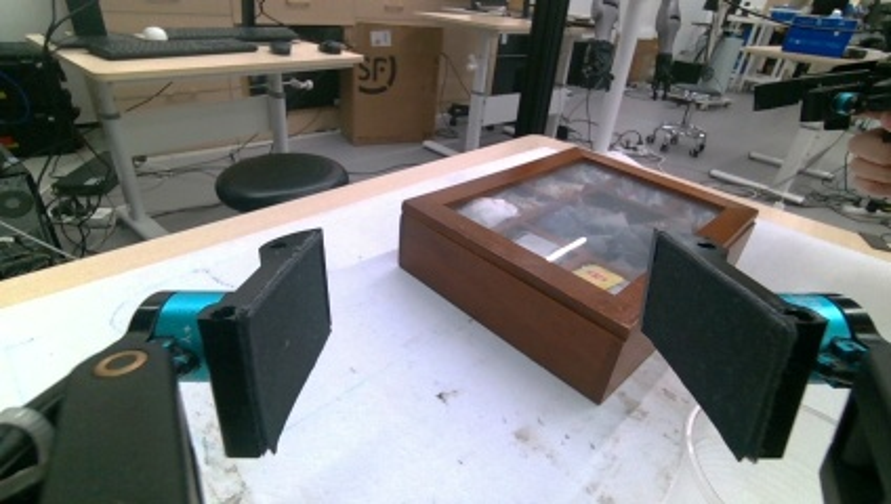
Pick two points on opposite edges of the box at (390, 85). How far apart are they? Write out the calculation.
Real size ≈ 53.7 cm
Edges: (341, 82), (435, 88)
Size in pixels = √((435 - 341)² + (88 - 82)²) = 94 px
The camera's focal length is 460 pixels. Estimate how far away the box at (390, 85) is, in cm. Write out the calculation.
Distance from the camera = focal length · real size / size in pixels = 460 · 53.7 / 94 = 262.8 cm
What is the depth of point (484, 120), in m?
2.359
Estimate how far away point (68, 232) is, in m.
1.593
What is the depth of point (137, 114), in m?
1.474
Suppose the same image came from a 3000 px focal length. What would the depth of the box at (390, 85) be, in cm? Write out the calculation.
Distance from the camera = focal length · real size / size in pixels = 3000 · 53.7 / 94 = 1713.8 cm
